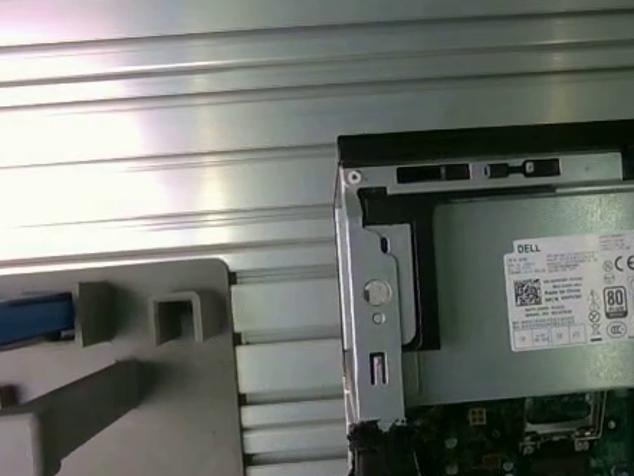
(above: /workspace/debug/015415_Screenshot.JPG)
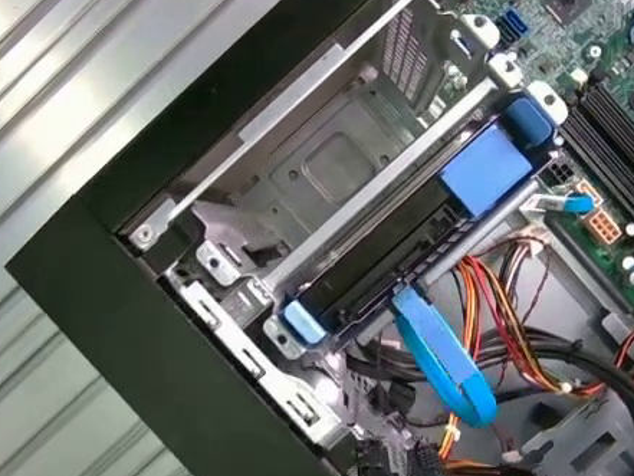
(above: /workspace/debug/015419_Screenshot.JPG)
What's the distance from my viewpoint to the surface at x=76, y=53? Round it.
0.37 m

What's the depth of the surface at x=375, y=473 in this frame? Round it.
0.14 m

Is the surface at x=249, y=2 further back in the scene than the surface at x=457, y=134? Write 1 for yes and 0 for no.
1

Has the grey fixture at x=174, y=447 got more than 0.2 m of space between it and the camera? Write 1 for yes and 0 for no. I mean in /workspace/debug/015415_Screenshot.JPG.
1

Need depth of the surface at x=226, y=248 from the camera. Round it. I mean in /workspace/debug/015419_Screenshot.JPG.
0.22 m

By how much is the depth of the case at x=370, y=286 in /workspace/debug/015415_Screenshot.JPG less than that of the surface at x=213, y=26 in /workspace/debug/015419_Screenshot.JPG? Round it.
0.16 m

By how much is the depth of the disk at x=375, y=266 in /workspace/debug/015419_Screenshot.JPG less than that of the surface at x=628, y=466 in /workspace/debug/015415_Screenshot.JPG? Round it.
0.14 m

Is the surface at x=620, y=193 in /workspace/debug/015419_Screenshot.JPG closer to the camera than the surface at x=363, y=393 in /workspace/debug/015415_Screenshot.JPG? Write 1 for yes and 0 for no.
0

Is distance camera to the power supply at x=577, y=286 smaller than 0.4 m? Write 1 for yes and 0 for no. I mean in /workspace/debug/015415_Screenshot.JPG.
1

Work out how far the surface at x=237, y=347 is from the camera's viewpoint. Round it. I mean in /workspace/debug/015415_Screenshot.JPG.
0.37 m

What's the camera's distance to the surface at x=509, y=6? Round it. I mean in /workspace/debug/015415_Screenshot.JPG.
0.37 m

